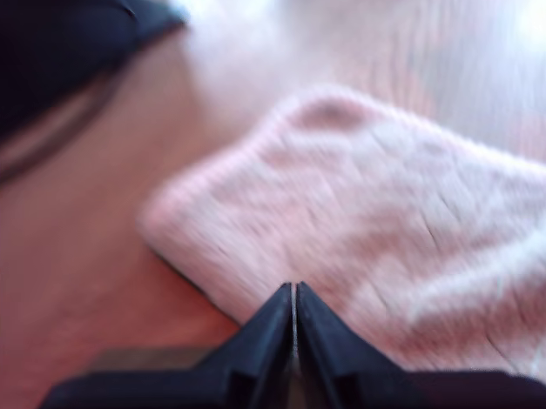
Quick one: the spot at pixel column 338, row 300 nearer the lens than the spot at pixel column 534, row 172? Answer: Yes.
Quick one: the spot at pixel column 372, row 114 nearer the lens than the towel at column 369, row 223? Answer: No.
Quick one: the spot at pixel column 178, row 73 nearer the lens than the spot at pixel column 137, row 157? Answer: No.
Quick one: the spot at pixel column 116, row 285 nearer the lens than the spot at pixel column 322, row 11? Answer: Yes.
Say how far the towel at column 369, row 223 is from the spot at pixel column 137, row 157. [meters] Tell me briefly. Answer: Close to 0.126 m.
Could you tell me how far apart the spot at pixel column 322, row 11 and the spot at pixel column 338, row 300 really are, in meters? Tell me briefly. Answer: Somewhere around 0.242 m.
